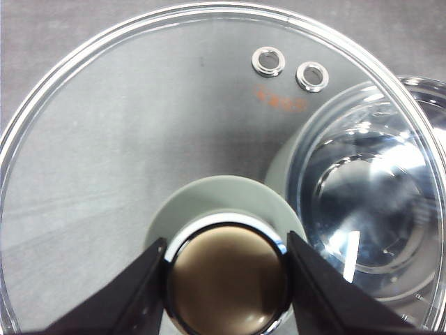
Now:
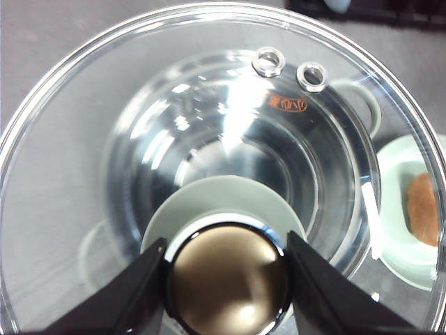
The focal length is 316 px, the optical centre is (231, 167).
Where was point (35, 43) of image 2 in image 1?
[222, 19]
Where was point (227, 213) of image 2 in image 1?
moved
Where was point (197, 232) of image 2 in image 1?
moved
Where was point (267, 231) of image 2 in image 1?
moved
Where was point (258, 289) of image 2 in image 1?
moved
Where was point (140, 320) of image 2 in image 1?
on the gripper
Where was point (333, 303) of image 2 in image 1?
on the gripper
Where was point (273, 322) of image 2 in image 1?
moved
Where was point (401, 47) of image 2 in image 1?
out of view
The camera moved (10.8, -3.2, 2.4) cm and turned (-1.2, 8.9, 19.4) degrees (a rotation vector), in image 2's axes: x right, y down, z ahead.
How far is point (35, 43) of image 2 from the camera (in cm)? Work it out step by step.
Match in image 1: (222, 19)
Lens distortion: small
Without the rotation = (222, 19) rotated by (1.2, -8.9, -19.4) degrees = (121, 27)
Parallax in x = 121 - 35 = 86 px
Pixels from centre = 121 - 231 = -110 px
Depth = (focal length * move right - pixels from centre * move ahead) / parallax = (316 * 10.8 - (-110) * 2.4) / 86 = (3412.8 - (-264)) / 86 = 3676.8 / 86 = 42.8 cm
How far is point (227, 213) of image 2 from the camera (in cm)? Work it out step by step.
Match in image 1: it moved, so can't triangulate
Depth by eye ~ 10.9 cm
